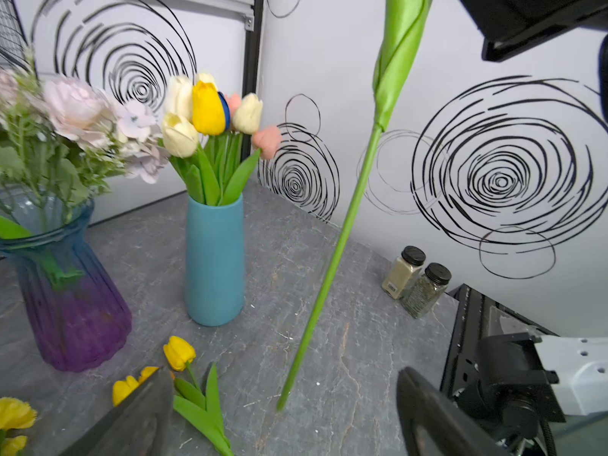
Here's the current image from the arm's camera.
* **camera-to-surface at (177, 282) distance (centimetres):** 47
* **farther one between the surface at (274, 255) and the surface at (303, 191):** surface at (303, 191)
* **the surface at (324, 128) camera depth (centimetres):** 69
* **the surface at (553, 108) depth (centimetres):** 46
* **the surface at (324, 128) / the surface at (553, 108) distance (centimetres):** 44
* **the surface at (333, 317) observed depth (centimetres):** 49
